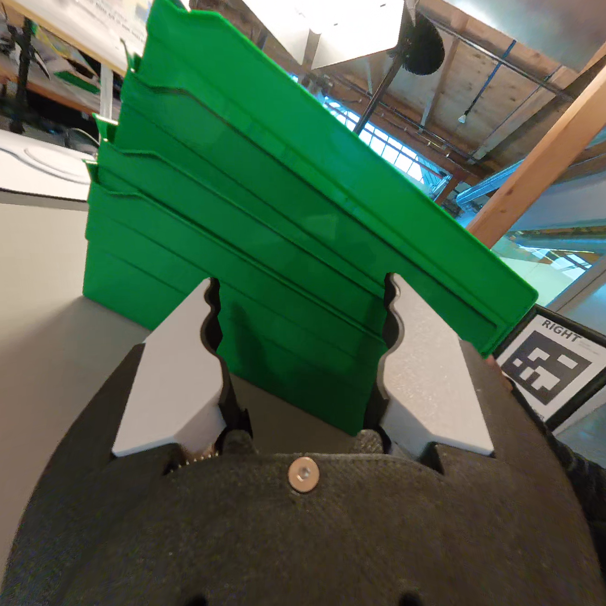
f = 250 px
Which is further off, the spot at (485, 61) or the grey table at (42, 295)?
The spot at (485, 61).
What is the Euclidean distance between the spot at (579, 54) and the grey table at (42, 295)?
261cm.
Can you see whether the spot at (79, 104) or the spot at (141, 197) is farther from the camera?
The spot at (79, 104).
Could you tell me how far apart the spot at (79, 104) and the spot at (141, 197) really are?
170cm.
Checking: how far is the spot at (485, 61) from the spot at (444, 2)?
98cm.
which one is more distant the spot at (266, 216) or the spot at (579, 54)
The spot at (579, 54).
Which object, the spot at (444, 2) or the spot at (77, 294), has more distance to the camera?
The spot at (444, 2).
